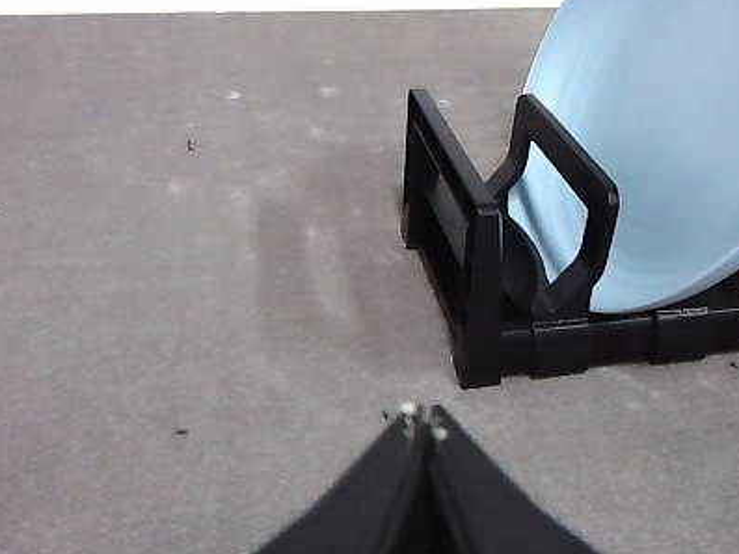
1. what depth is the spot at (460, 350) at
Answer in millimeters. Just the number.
318
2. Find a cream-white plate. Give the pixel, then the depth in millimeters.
No cream-white plate in view
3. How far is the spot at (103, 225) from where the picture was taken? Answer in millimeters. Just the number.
417
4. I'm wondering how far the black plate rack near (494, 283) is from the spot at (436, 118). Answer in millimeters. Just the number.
93
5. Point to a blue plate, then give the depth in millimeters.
(717, 60), 336 millimetres
